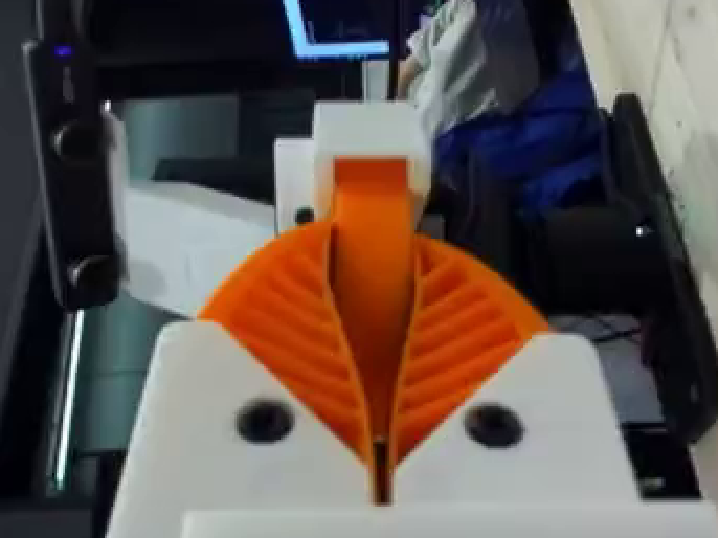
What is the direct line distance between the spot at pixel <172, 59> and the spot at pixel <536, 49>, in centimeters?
253
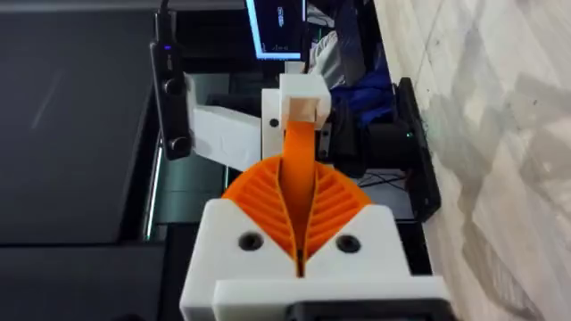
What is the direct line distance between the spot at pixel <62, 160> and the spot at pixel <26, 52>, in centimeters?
112
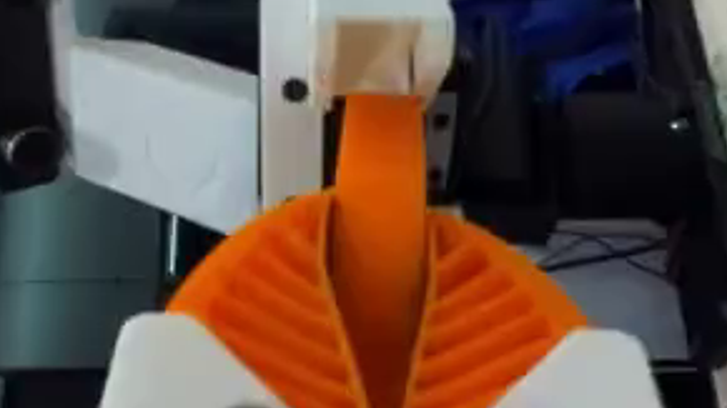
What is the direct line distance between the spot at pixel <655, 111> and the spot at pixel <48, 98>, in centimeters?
27
